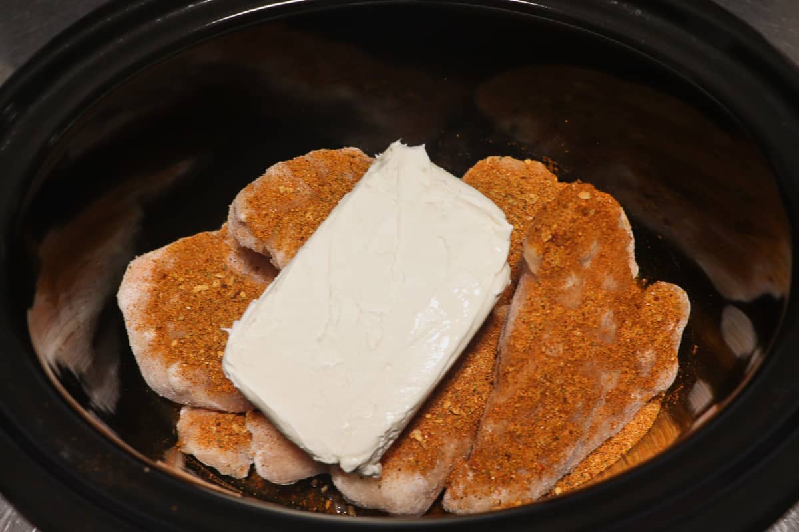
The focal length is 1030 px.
The chicken breast at (570, 352) appears at a camera distance of 0.384m.
The picture puts the white cream cheese at a depth of 0.382m.
The point at (175, 211) has a depth from the camera of 0.455m.
The picture puts the point at (736, 141) at a depth of 0.397m.
The point at (421, 22) and the point at (792, 181) differ in depth, and the closer of them is the point at (792, 181).
A straight line from the white cream cheese at (371, 308) to the chicken breast at (570, 352) would be 0.076m long.
